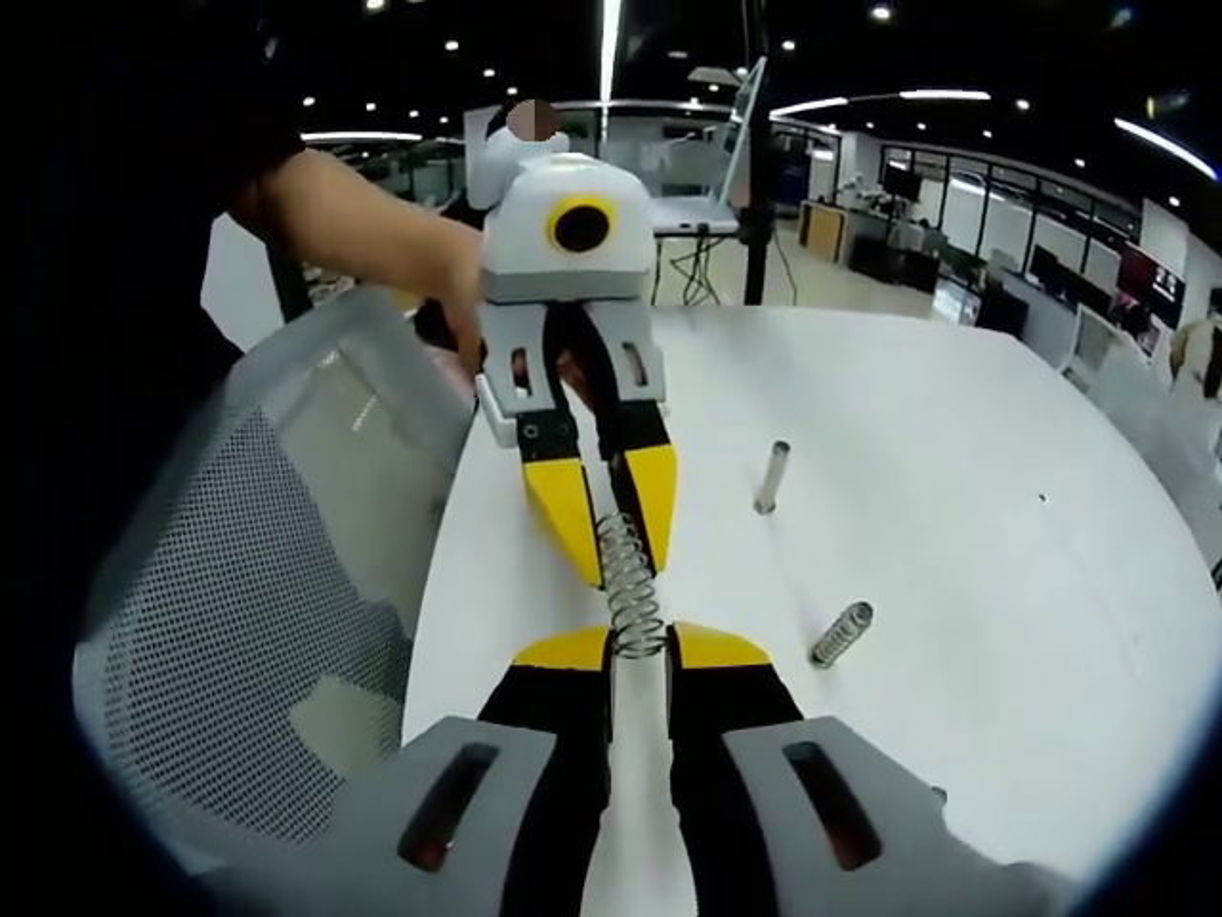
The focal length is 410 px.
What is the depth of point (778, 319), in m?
0.584
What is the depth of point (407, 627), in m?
0.227
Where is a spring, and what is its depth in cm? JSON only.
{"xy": [638, 629], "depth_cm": 12.0}
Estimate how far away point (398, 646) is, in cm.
21.4
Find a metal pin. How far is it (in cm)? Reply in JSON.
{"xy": [766, 501], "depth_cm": 27.5}
